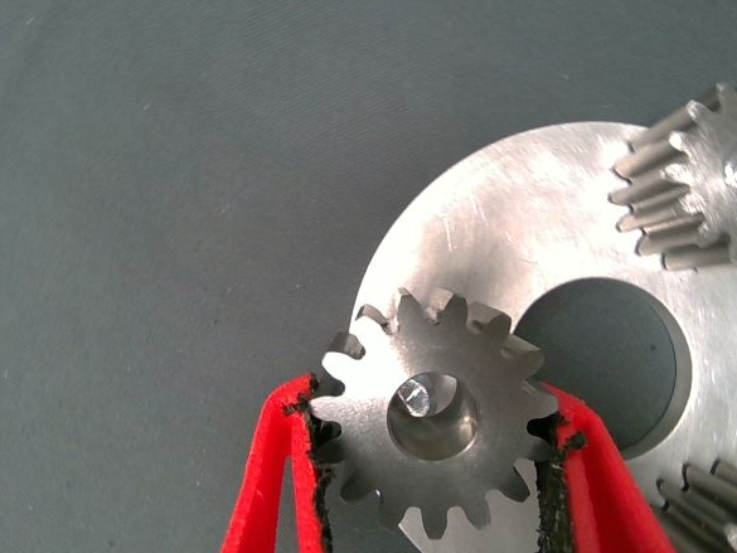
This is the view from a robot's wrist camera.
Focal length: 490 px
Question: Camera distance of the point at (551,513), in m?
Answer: It's 0.077 metres away.

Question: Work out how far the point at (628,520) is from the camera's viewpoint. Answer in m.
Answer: 0.065 metres from the camera.

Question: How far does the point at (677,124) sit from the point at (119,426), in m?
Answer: It's about 0.162 metres.

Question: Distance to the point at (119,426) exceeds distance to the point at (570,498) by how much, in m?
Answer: Estimated 0.065 metres.

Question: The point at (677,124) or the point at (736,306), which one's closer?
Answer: Looks like the point at (677,124).

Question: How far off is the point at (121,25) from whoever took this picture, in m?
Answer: That's 0.145 metres.

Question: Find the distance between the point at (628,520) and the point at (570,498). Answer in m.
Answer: Around 0.009 metres, point to point.

